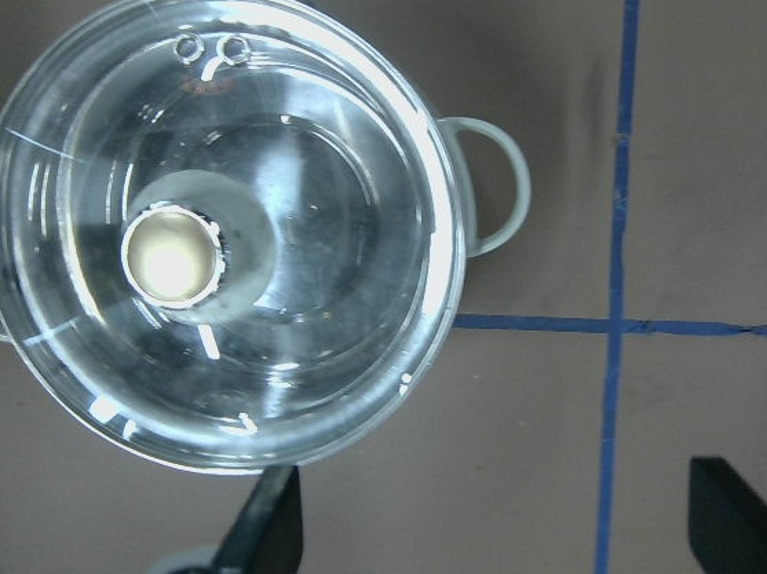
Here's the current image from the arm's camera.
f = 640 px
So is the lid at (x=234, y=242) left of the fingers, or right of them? left
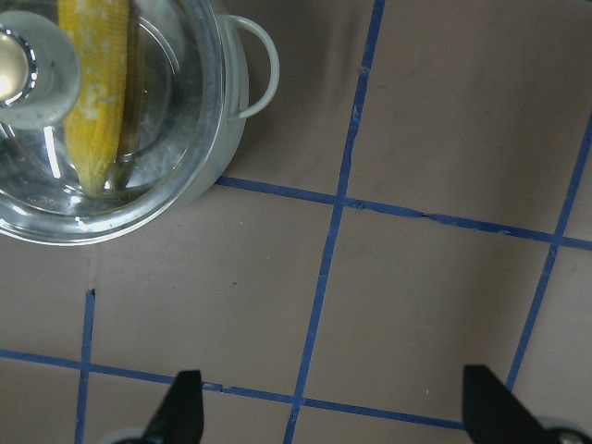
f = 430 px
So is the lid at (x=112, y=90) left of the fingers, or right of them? left
